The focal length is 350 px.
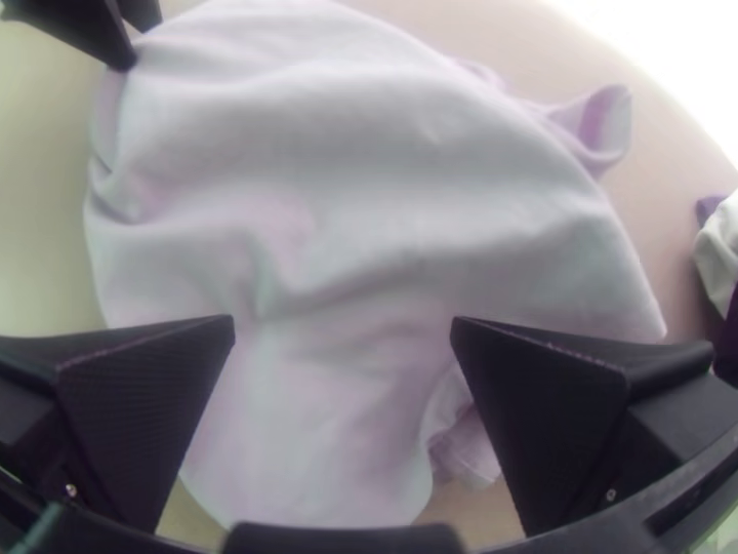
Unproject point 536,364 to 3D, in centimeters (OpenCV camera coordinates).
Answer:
(3.6, 2.0, 6.9)

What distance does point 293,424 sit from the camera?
0.108m

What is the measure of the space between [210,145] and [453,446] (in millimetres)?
133

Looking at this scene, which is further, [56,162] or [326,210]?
[56,162]

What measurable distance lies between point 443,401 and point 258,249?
79 millimetres

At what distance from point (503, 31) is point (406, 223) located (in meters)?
0.217

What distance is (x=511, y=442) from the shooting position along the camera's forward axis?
77 millimetres

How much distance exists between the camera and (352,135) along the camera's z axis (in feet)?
0.345

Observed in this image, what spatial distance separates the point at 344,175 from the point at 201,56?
8.6cm

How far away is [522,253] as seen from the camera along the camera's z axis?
0.104m

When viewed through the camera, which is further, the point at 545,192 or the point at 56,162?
the point at 56,162

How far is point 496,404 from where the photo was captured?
8.5 cm

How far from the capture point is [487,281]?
0.360 ft

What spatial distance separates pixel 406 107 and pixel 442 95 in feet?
0.047

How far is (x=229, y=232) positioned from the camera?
105 mm

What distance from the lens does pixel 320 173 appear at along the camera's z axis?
0.107 m

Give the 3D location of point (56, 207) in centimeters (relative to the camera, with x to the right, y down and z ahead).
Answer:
(-20.7, -3.9, 16.2)

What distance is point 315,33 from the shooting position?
122mm

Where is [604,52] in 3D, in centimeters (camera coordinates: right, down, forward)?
(21.8, -19.0, 21.5)

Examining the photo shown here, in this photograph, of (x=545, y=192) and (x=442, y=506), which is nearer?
(x=545, y=192)
